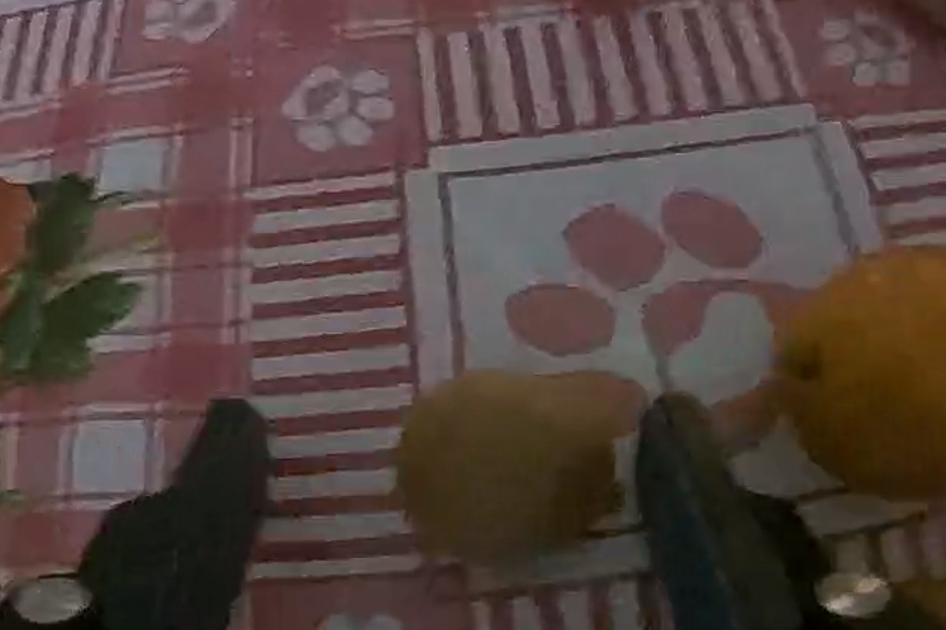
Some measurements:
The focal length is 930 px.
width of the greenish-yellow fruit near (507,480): 1.1 inches.
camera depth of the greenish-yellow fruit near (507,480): 4.1 inches.
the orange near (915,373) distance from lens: 3.9 inches.
